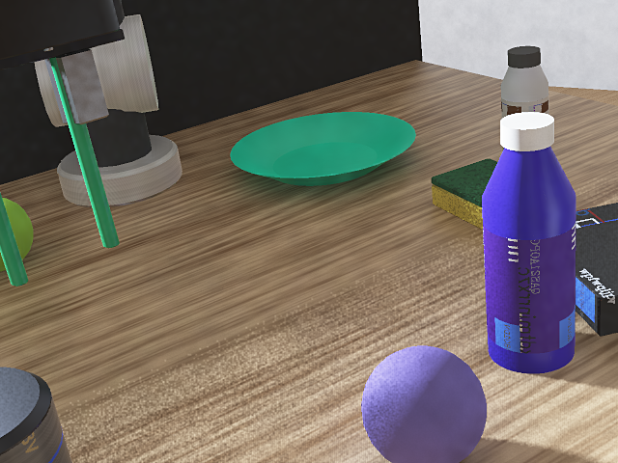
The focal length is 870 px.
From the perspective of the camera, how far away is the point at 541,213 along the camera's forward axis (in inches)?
19.42

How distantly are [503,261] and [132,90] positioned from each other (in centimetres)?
46.2

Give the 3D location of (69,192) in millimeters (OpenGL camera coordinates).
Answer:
(-242, 39, -884)

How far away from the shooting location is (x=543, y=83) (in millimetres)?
813

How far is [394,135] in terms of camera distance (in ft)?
3.012

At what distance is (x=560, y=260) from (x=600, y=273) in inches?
3.51

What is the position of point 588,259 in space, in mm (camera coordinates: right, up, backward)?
(193, -20, -602)

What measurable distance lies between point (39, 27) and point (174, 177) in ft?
1.495

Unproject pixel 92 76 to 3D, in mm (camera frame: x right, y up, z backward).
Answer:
(-120, 86, -484)

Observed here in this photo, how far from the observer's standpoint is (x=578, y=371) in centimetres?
53.6

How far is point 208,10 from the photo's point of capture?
3.433 ft

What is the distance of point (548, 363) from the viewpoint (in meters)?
0.536

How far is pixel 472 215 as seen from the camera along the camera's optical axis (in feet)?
2.398

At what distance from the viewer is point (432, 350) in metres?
0.460

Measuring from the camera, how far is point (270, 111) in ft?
3.613

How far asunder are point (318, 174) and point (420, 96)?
0.264m
